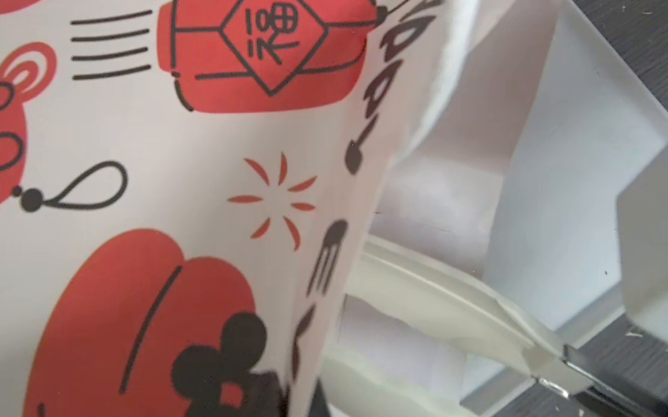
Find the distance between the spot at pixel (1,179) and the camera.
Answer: Roughly 0.145 m from the viewpoint.
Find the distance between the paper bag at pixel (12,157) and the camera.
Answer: Roughly 0.146 m from the viewpoint.
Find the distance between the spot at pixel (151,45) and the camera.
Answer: Roughly 0.153 m from the viewpoint.
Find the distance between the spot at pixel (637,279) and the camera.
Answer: Roughly 0.094 m from the viewpoint.
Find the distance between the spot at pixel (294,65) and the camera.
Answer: Roughly 0.147 m from the viewpoint.
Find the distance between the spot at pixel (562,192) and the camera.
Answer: Roughly 0.314 m from the viewpoint.
